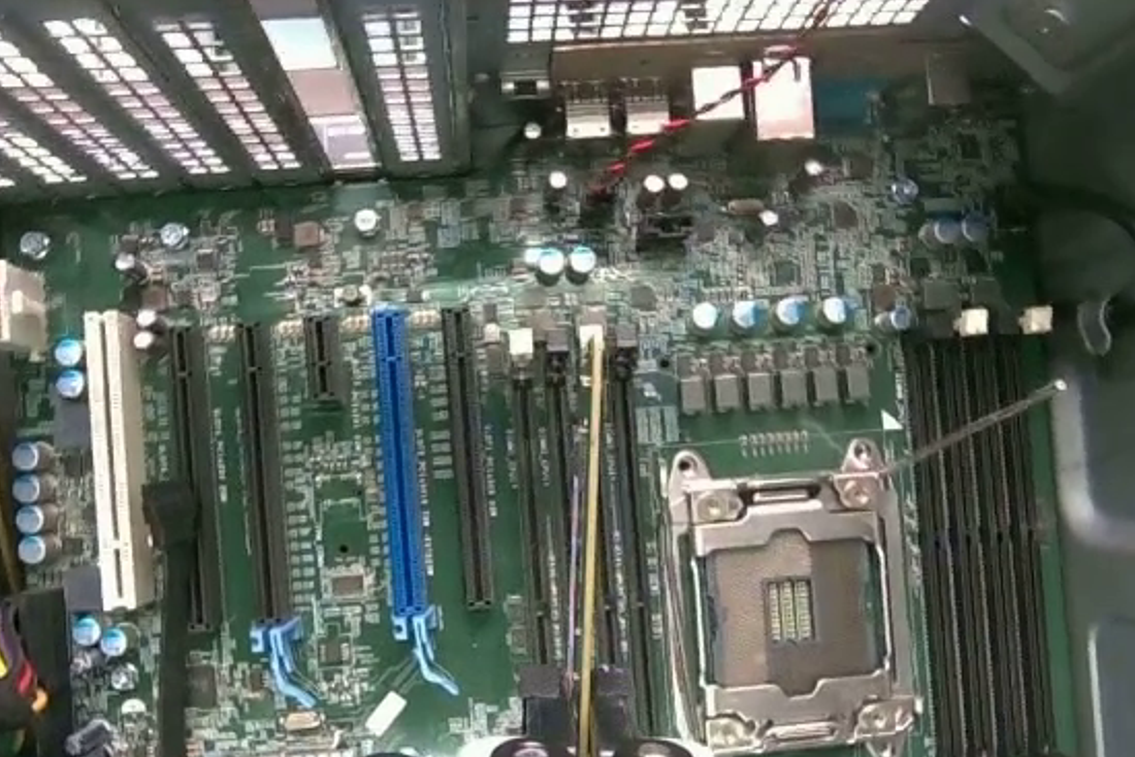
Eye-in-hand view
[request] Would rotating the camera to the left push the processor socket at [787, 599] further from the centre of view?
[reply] yes
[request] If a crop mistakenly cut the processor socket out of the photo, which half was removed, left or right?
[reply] right
